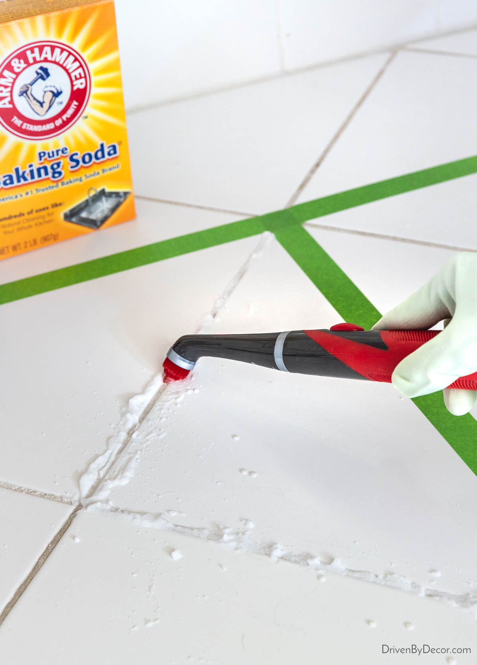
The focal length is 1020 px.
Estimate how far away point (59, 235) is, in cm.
74.0
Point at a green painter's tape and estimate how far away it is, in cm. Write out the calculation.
Pixel: (328, 277)
Edges: (283, 229), (371, 325)
Apparent span = √((371 − 283)² + (325 − 229)²) = 130 px
Actual span ≈ 9.0 cm
Distance from the camera = focal length × actual span / apparent span = 1020 × 9.0 / 130 = 70.6 cm
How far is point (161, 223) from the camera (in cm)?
76.5
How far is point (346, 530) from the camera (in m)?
0.56
